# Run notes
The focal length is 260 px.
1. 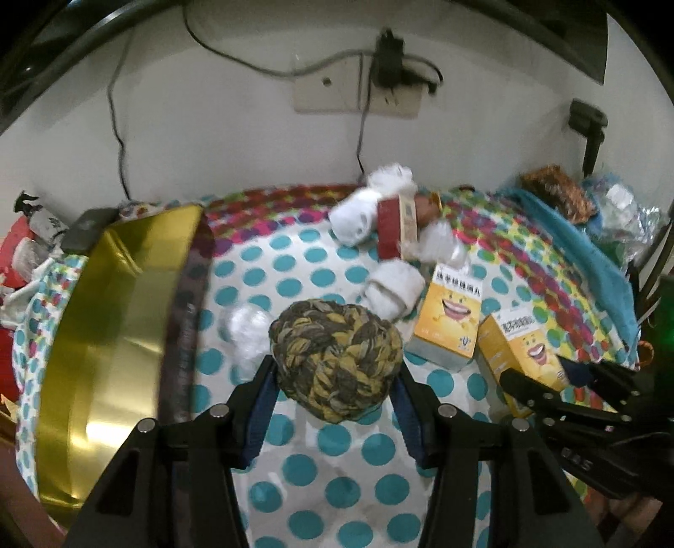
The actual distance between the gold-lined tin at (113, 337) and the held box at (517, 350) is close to 37.2 centimeters.
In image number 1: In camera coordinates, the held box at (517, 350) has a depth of 15.2 centimeters.
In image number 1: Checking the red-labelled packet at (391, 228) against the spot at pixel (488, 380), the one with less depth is the spot at pixel (488, 380).
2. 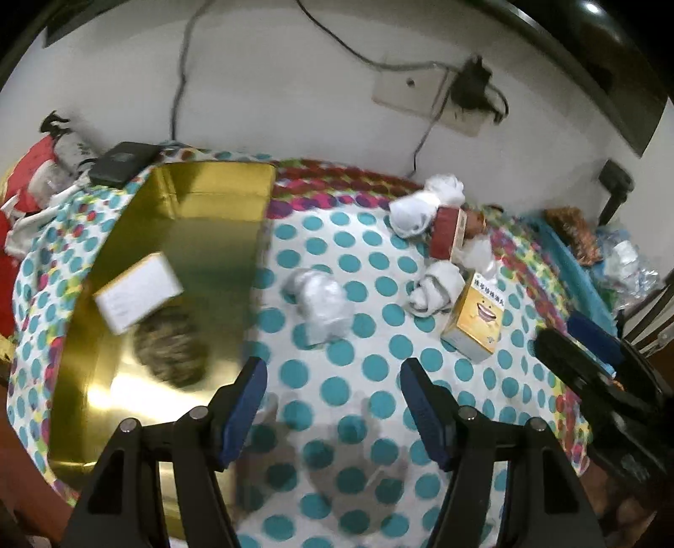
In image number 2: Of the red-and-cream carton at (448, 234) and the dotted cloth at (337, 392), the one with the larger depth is the red-and-cream carton.
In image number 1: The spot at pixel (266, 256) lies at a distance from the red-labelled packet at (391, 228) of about 13.5 centimeters.
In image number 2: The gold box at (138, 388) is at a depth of 15.9 centimeters.
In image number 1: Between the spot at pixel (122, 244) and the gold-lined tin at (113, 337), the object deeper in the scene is the spot at pixel (122, 244).
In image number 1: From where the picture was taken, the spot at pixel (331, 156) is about 34.4 centimeters away.
